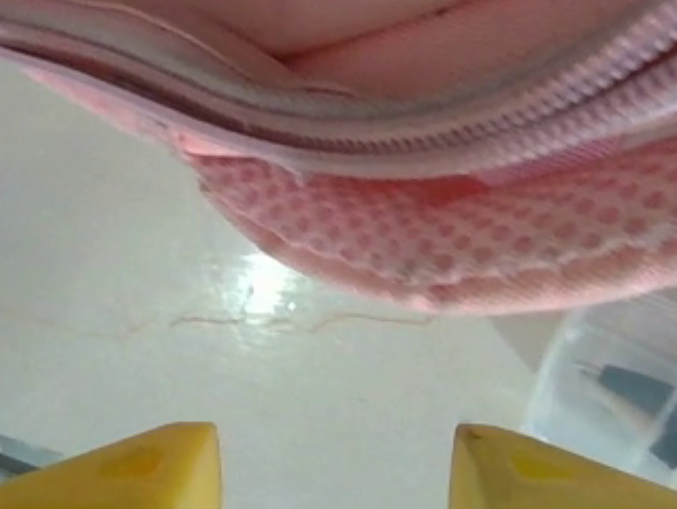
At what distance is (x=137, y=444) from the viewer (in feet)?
0.29

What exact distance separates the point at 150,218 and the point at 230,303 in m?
0.03

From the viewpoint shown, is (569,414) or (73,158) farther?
(73,158)

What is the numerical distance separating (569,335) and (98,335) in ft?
0.47

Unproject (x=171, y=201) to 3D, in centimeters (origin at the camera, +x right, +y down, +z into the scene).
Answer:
(-4.3, -1.4, 21.5)

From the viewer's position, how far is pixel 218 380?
23.2 centimetres

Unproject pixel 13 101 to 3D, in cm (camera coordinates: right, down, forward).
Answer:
(-9.2, -4.3, 23.2)

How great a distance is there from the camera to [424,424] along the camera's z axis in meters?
0.20

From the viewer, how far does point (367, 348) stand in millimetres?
201

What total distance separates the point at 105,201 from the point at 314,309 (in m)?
0.07

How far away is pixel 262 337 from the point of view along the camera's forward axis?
0.713 feet

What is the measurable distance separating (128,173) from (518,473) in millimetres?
160

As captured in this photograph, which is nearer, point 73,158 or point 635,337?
point 635,337

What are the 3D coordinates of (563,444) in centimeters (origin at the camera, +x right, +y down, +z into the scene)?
(4.7, 4.0, 18.2)

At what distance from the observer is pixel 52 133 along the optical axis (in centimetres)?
22.9

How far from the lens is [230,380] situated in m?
0.23

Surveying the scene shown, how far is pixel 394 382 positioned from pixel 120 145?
0.304ft

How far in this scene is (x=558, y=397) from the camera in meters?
0.18

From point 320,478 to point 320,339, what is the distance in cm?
4.2

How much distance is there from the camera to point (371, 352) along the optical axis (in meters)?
0.20
